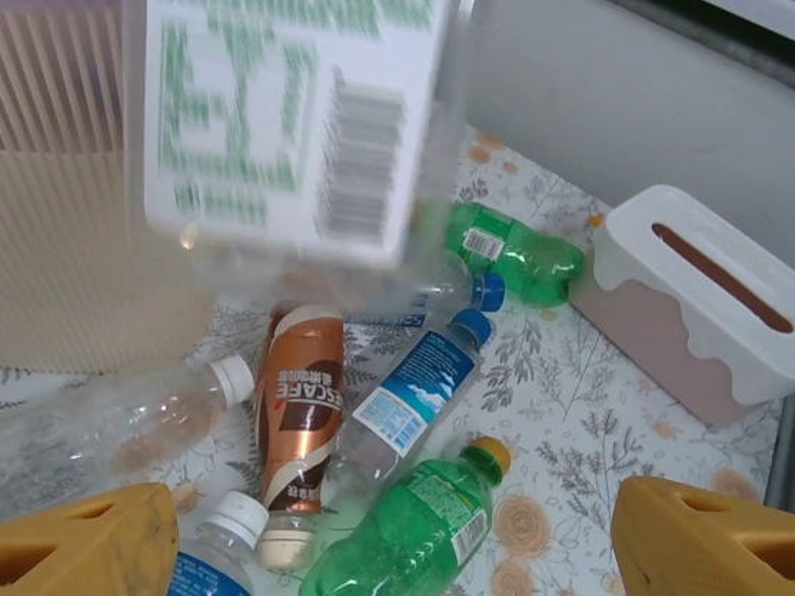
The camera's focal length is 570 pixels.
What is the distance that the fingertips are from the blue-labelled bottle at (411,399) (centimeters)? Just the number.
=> 26.1
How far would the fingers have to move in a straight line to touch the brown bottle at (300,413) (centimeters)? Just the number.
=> 25.2
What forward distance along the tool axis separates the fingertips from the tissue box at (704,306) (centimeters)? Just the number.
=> 30.8
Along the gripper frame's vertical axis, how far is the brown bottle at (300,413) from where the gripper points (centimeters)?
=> down by 13.5
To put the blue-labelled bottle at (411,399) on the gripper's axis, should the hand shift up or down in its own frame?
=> down
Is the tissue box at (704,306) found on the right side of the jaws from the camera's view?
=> Yes
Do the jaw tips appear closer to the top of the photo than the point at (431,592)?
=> Yes
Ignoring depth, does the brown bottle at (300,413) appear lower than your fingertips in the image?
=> No
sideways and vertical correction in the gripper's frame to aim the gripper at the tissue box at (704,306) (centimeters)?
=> right by 23.5 and down by 11.2
